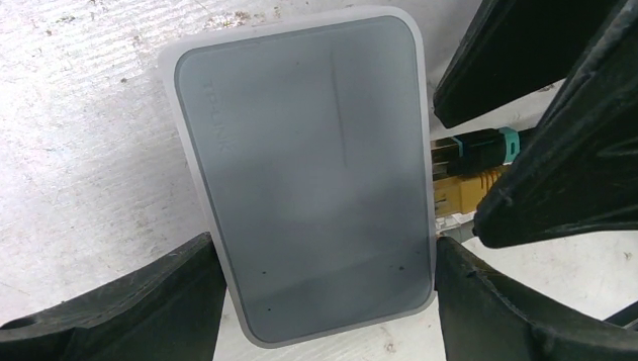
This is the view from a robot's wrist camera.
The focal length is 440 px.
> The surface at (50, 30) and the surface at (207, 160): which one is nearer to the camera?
The surface at (207, 160)
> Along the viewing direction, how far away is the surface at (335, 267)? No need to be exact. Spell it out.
Fourteen centimetres
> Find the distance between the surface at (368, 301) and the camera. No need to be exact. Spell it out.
Fifteen centimetres
